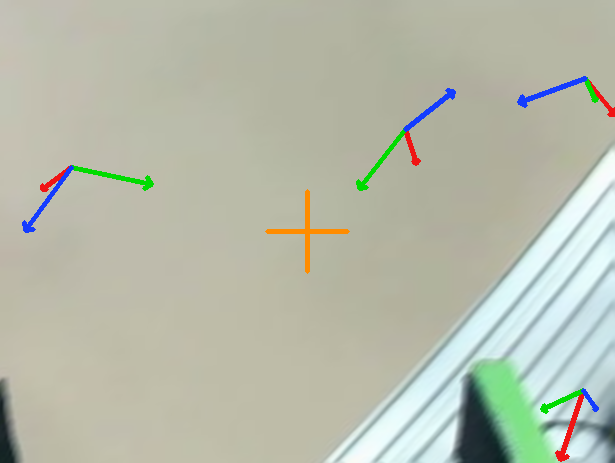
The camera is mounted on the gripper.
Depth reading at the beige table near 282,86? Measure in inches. 30.2 inches.
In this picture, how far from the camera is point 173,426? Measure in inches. 26.9 inches.
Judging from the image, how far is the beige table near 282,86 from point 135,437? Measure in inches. 13.9 inches.
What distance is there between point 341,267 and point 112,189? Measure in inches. 8.6 inches.
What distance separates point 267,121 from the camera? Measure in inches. 29.8 inches.
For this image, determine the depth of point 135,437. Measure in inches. 26.7 inches.
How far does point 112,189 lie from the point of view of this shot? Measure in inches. 28.6 inches.
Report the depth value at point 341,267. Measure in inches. 28.8 inches.
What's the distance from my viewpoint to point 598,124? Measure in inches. 31.4 inches.
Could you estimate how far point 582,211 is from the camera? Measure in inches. 36.4 inches.
